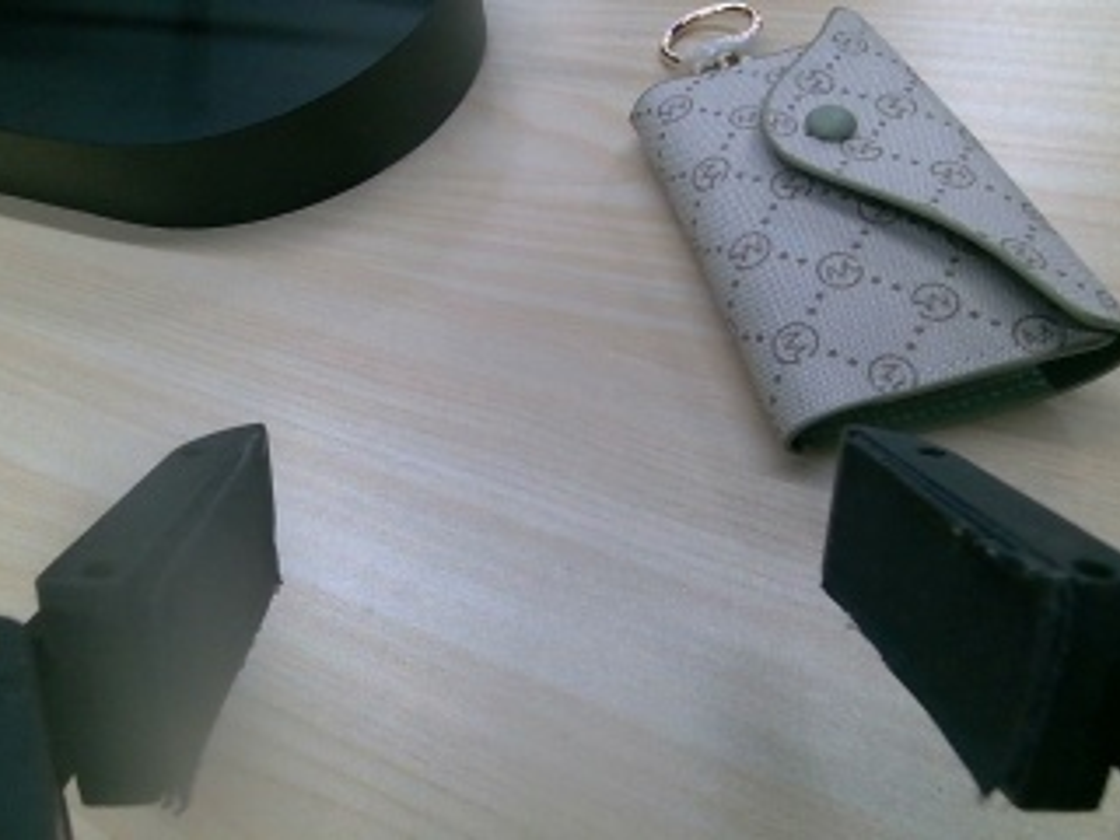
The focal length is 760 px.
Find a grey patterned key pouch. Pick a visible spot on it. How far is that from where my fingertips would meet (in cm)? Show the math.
Where the fingertips would meet: at (541, 463), depth ≈ 11.2 cm
Grey patterned key pouch: at (922, 313), depth ≈ 14.2 cm
Forward = object depth − fingertip depth = 14.2 − 11.2 = 3.0 cm
Right of the fingertips ≈ 7.4 cm
Down from the fingertips ≈ -2.6 cm
Distance = √(forward² + right² + down²) = √(3.0² + 7.4² + (-2.6)²) = 8.4 cm
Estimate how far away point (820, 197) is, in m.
0.158
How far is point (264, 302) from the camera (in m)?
0.196
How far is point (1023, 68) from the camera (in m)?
0.201
